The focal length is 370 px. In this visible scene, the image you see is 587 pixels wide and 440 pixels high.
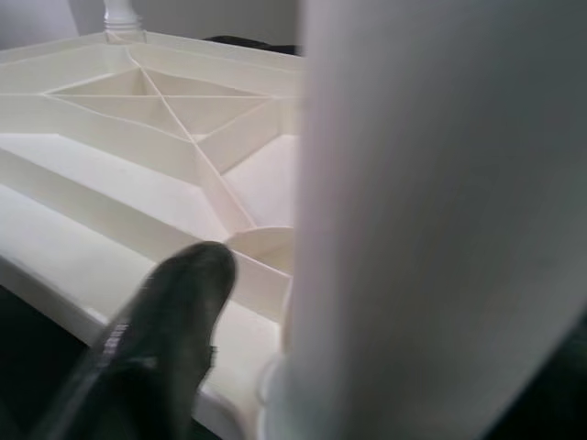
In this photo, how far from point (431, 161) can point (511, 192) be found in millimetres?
13

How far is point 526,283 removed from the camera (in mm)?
60

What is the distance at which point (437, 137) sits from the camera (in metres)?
0.063

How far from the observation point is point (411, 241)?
0.066 meters

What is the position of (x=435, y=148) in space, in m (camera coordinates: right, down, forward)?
(0.024, -0.011, 0.063)

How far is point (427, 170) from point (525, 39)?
2.3 cm

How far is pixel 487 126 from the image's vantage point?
59 millimetres

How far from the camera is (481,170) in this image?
6.0cm

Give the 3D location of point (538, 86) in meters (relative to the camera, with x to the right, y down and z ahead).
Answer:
(0.048, -0.025, 0.072)

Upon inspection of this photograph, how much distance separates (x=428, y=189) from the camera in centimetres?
6.4

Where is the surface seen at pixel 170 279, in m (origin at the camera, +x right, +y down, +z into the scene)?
(-0.025, 0.013, 0.076)

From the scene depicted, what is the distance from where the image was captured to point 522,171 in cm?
5.8

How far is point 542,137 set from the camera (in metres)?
0.056

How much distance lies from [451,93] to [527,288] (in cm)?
3.4

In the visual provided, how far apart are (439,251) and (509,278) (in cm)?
1.2

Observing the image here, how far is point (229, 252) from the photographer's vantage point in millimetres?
97
